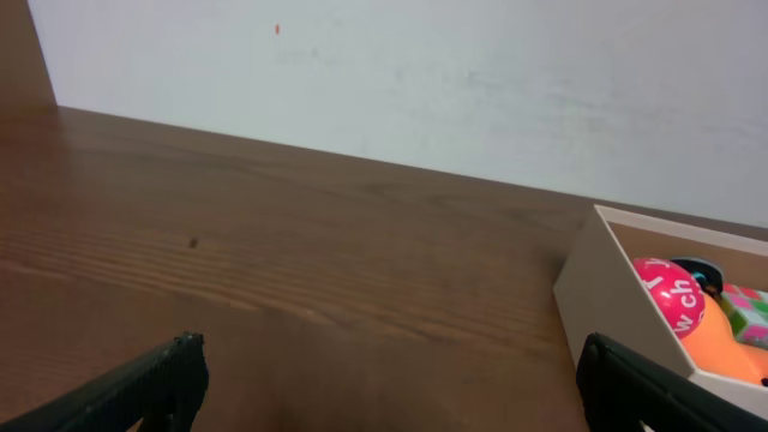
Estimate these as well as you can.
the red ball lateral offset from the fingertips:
7.8 inches to the right
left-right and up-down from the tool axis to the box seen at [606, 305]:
6.5 inches to the right, 4.6 inches down
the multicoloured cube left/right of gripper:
Right
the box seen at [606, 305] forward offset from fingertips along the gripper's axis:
6.4 inches
